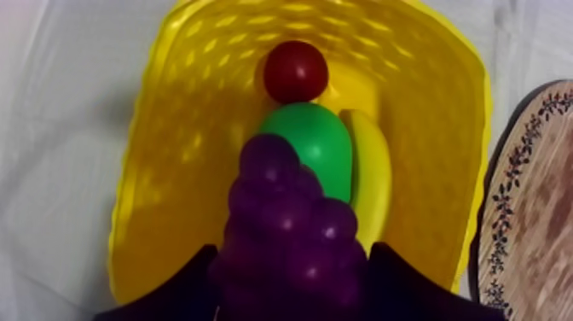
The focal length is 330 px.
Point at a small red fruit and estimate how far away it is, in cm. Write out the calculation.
Pixel: (295, 67)
Edge pixels: (263, 72), (327, 72)
Size in pixels = 327 - 263 = 64 px
Real size: about 4.9 cm
Depth = focal length * real size / size in pixels = 330 * 4.9 / 64 = 25.3 cm
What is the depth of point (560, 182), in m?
0.26
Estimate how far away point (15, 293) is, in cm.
30.1
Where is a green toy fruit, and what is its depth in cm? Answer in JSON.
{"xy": [303, 121], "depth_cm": 21.7}
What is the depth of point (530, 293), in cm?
25.6
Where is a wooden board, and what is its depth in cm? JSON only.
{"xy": [522, 271], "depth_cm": 25.8}
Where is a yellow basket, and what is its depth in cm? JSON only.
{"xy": [204, 106], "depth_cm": 24.4}
